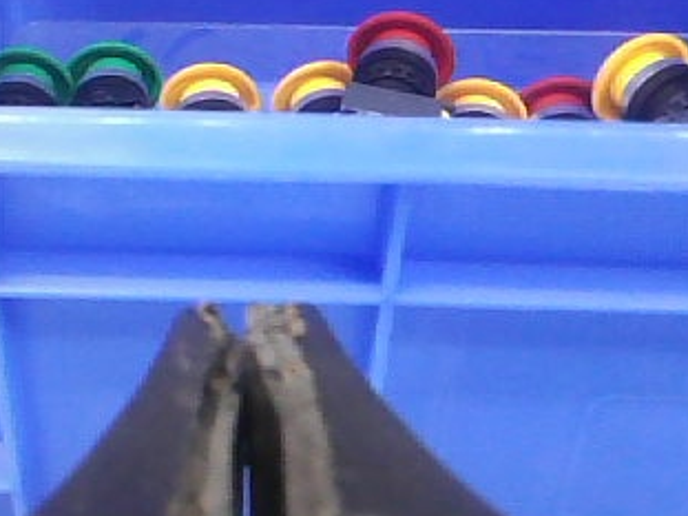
I'd like the distance from the camera to the spot at pixel x=425, y=339. Answer: 183 millimetres
Is a crate in the frame? Answer: Yep
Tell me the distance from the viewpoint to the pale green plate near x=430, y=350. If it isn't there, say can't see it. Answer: can't see it
